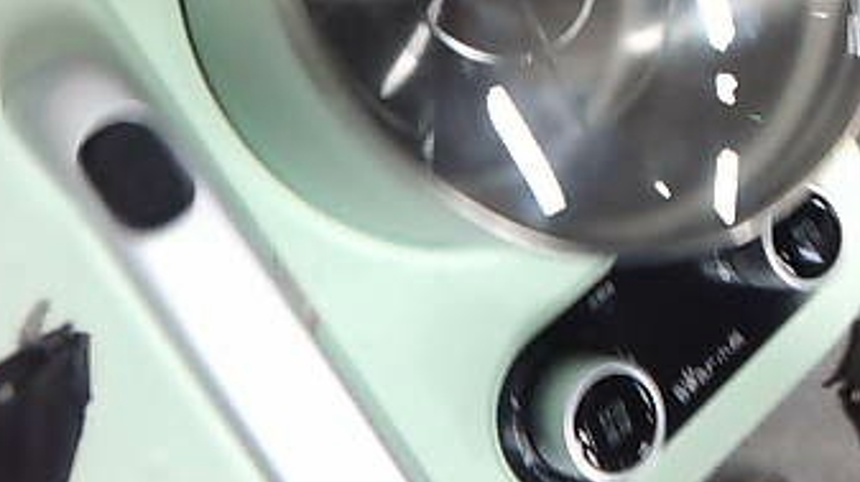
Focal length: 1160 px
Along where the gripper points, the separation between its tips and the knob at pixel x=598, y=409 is 6.1 inches.
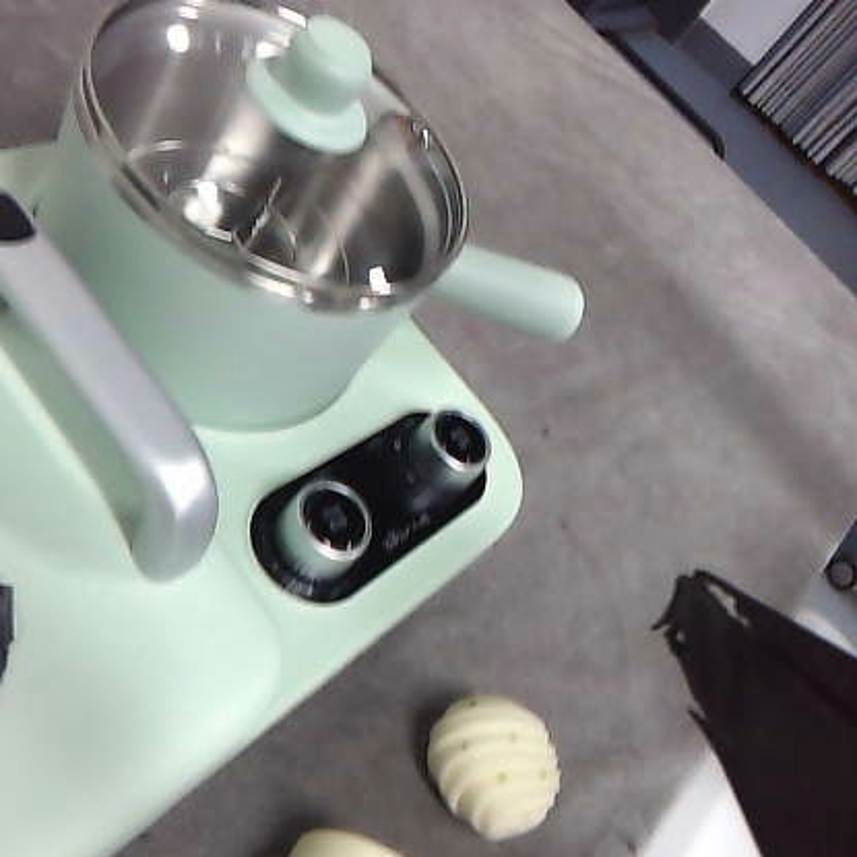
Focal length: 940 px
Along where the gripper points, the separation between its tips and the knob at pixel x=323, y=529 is 8.0 inches.
